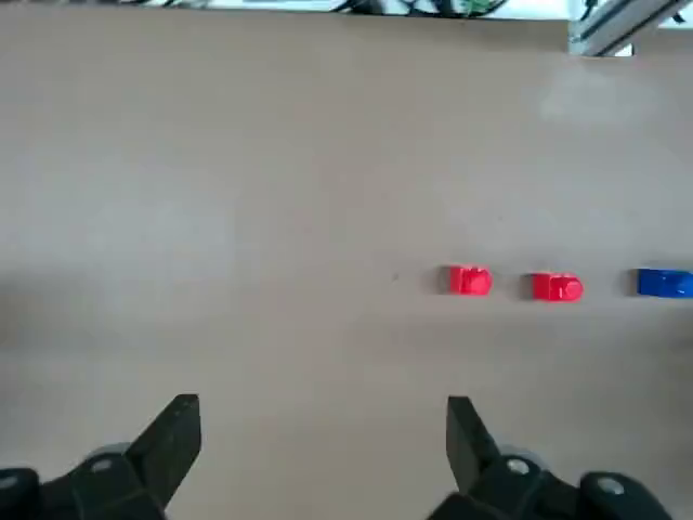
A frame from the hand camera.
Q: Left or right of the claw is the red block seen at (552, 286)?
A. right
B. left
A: A.
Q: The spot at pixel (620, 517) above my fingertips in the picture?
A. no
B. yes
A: A.
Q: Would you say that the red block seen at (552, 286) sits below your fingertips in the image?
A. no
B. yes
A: A.
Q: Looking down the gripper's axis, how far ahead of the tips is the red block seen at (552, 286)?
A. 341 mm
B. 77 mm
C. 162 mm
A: A.
